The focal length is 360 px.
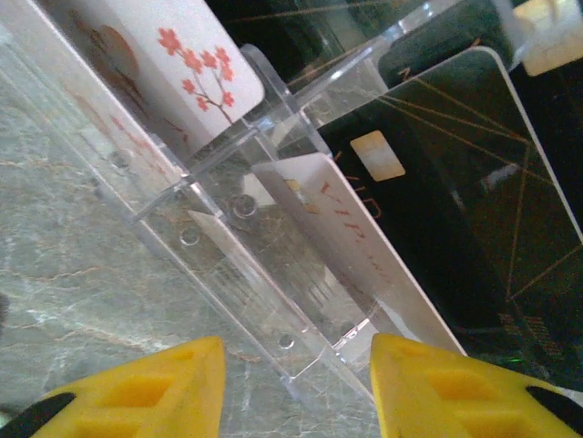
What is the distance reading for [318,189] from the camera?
0.08m

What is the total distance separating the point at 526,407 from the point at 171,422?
0.191 feet

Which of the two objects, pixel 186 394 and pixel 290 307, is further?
pixel 290 307

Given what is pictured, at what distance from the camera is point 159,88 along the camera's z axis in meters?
0.08

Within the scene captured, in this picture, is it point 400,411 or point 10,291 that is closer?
point 400,411

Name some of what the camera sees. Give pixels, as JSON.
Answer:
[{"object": "clear rack", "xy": [233, 274]}]

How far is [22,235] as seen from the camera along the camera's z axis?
0.407 feet

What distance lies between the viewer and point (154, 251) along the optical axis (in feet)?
0.45

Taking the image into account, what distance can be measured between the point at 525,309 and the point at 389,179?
0.04m

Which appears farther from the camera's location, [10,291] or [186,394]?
[10,291]

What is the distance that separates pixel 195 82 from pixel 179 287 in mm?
91

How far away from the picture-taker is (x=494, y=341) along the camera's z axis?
0.297 ft

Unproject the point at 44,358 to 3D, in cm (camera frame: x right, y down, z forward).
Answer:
(-9.5, 5.4, 13.4)

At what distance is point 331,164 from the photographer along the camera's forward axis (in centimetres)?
6.4

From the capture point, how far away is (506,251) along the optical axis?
71mm

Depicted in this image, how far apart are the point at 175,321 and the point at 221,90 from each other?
0.10m

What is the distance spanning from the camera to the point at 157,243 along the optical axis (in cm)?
13.5

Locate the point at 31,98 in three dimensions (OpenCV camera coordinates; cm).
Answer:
(-8.7, -3.9, 11.6)
